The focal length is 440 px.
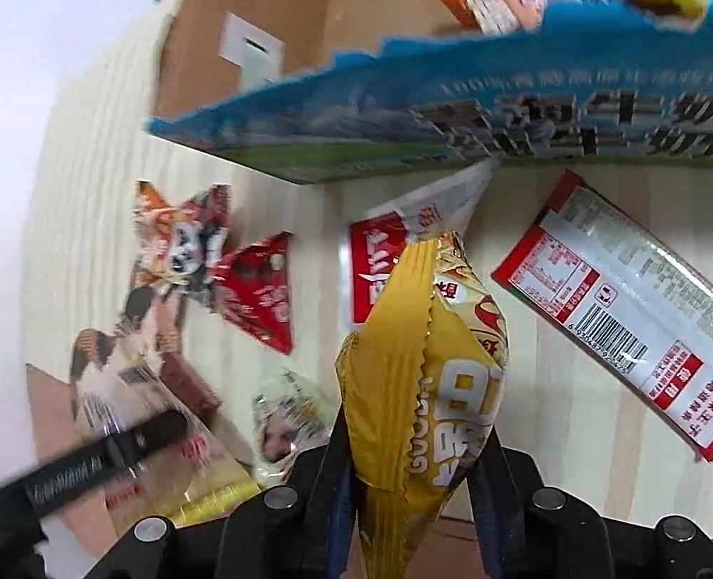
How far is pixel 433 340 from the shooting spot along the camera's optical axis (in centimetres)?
8.3

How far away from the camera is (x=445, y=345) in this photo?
3.24 inches

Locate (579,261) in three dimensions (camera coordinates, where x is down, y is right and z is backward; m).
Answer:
(-0.013, 0.102, -0.185)

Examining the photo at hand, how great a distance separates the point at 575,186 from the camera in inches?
7.36

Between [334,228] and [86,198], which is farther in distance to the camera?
[86,198]

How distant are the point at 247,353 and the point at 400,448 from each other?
0.787ft

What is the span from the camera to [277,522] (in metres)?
0.070

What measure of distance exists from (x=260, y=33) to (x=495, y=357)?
235 mm

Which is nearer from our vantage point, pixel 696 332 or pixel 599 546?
pixel 599 546

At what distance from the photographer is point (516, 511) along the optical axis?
0.070 m

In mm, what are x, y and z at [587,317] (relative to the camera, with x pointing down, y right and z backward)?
(13, 105, -183)

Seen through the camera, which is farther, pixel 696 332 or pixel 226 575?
pixel 696 332

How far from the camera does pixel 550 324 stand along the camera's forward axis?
196 mm

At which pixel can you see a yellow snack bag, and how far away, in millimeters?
(427, 388), 82 millimeters

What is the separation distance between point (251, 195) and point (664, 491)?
1.016ft

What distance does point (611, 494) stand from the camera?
17.5 centimetres

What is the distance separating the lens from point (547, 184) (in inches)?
7.80

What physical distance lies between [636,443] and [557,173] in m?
0.139
